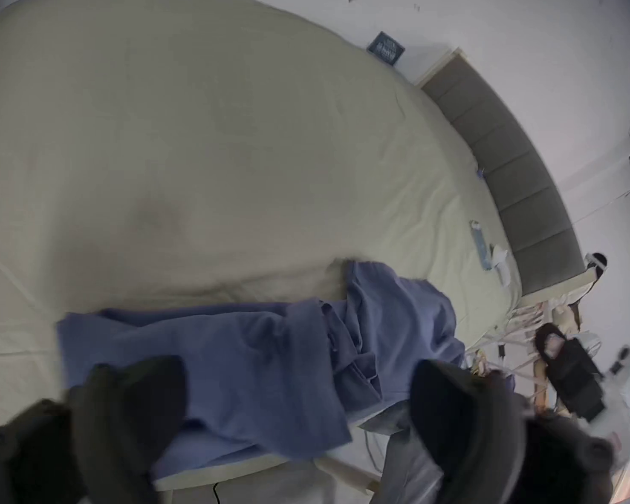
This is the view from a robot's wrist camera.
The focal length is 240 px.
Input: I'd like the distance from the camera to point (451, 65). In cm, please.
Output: Approximately 84.0 cm
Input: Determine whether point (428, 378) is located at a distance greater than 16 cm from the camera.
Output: No
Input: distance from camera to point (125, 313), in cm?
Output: Approximately 12.9 cm
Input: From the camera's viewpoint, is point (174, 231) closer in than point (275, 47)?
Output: Yes
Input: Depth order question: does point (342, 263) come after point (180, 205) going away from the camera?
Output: Yes
